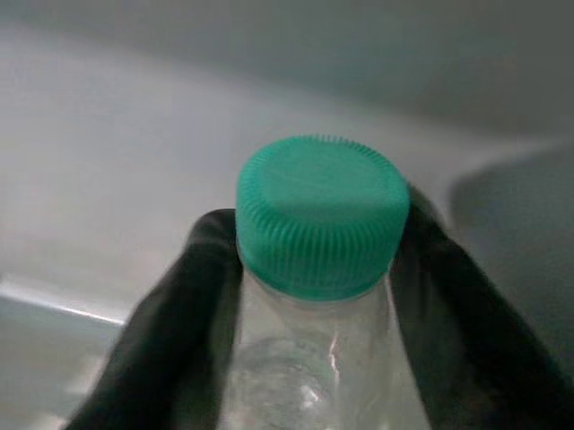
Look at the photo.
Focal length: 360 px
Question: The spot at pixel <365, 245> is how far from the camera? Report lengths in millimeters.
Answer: 67 millimeters or so.

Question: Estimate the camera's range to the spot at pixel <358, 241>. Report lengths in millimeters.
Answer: 66 millimeters, roughly.

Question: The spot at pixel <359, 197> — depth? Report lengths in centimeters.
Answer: It's 7 centimeters away.

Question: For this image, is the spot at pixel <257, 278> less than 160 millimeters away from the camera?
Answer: yes

